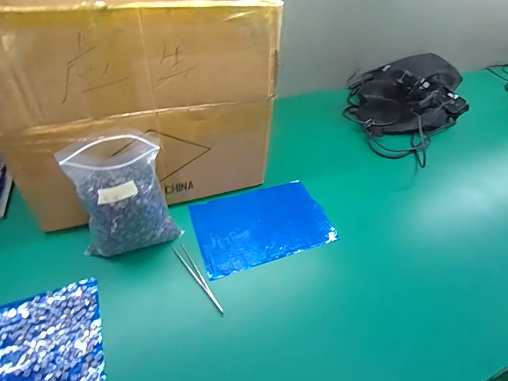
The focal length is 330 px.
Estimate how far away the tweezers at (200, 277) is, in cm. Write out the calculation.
Edge pixels: (177, 249), (223, 314)
Physical size across the view ≈ 11.8 cm
Size in the image = sqrt((223 - 177)^2 + (314 - 249)^2) = 80 px
Depth = focal length * physical size / size in the image = 330 * 11.8 / 80 = 48.7 cm
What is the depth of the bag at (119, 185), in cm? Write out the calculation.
Edge pixels: (99, 133), (131, 251)
Physical size across the view ≈ 17.8 cm
Size in the image = sqrt((131 - 99)^2 + (251 - 133)^2) = 122 px
Depth = focal length * physical size / size in the image = 330 * 17.8 / 122 = 48.1 cm
